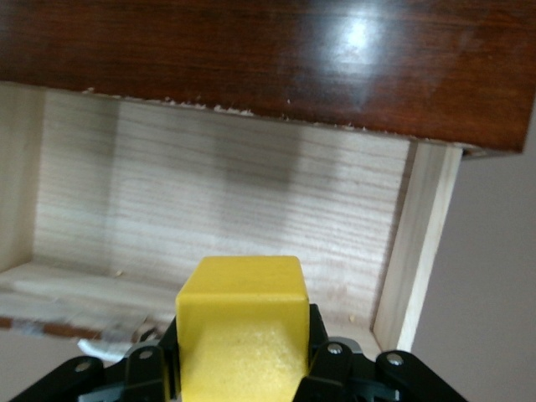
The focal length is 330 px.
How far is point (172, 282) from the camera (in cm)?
27.1
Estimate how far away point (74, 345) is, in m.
0.370
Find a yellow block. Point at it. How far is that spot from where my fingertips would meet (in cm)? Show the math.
Where the fingertips would meet: at (248, 320), depth ≈ 16.4 cm
Yellow block: at (243, 306), depth ≈ 12.2 cm
Ahead = object depth - fingertip depth = 12.2 - 16.4 = -4.2 cm
Right of the fingertips ≈ 0.1 cm
Down from the fingertips ≈ -2.1 cm
Distance = √(ahead² + right² + down²) = √((-4.2)² + 0.1² + (-2.1)²) = 4.7 cm
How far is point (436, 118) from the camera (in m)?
0.142
